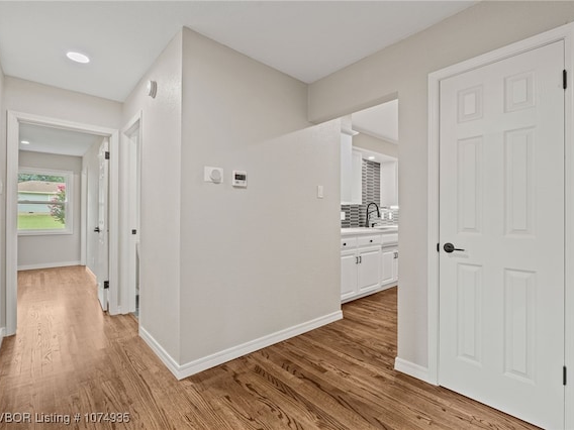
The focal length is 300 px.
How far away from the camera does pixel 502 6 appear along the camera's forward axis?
1.74 metres

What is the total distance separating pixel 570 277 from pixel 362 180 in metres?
3.91

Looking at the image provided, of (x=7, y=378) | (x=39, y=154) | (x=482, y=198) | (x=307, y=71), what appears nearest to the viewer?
(x=482, y=198)

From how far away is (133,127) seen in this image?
325 centimetres

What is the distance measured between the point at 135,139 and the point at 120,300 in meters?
1.88

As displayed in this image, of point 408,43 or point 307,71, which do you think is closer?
point 408,43

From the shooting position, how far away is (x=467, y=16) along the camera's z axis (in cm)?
190

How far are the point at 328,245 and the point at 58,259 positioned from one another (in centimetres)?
638

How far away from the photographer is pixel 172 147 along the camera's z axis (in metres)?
2.31

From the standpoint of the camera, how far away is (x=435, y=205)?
2.02 m

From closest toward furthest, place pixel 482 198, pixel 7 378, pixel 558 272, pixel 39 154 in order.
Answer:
pixel 558 272 < pixel 482 198 < pixel 7 378 < pixel 39 154

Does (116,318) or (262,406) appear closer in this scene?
(262,406)

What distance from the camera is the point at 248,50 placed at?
251 centimetres

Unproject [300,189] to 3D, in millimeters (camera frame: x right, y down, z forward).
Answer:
(141, -259, 3015)

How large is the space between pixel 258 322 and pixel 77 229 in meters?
6.23

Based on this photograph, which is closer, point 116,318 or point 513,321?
point 513,321

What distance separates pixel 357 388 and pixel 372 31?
2.53m

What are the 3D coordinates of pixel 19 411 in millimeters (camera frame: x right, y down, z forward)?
(-1565, 1154, 1813)

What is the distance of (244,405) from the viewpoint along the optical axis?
1.85 meters

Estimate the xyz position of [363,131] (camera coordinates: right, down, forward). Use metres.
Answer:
(1.29, -1.40, 5.00)

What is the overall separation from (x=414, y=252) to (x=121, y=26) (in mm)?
2671

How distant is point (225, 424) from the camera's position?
168 centimetres

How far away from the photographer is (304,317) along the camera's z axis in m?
3.03
